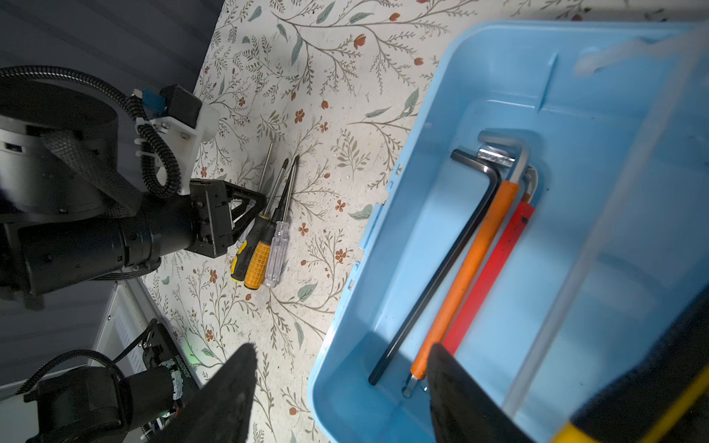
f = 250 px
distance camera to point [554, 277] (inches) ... 6.7
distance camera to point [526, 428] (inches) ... 6.7
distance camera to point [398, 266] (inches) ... 8.8
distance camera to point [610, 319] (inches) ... 6.1
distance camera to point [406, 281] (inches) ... 8.7
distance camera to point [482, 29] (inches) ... 5.8
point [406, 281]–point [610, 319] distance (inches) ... 5.1
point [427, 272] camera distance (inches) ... 8.3
